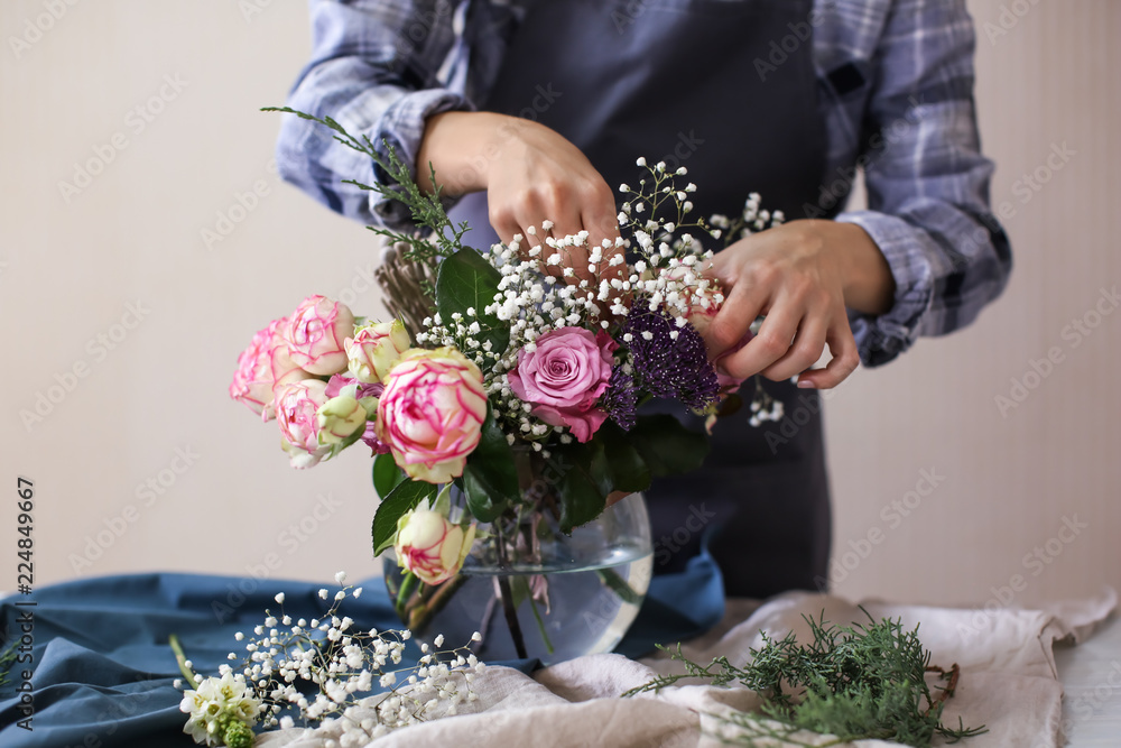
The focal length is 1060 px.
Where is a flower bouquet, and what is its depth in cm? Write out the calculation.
Position in the image: (512, 406)
Edges: (396, 603), (660, 164)
Size in pixels = sqrt((660 - 396)^2 + (603 - 164)^2) = 512 px
Physical size ≈ 33.4 cm
Distance = focal length * physical size / size in pixels = 1060 * 33.4 / 512 = 69.1 cm
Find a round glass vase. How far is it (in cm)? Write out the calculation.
Position in the image: (537, 585)
Edges: (400, 615), (651, 561)
Size in pixels = sqrt((651 - 400)^2 + (615 - 561)^2) = 257 px
Physical size ≈ 18.3 cm
Distance = focal length * physical size / size in pixels = 1060 * 18.3 / 257 = 75.5 cm
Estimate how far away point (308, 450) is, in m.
0.64
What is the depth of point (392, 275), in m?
0.76
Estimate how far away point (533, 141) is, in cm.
75.4
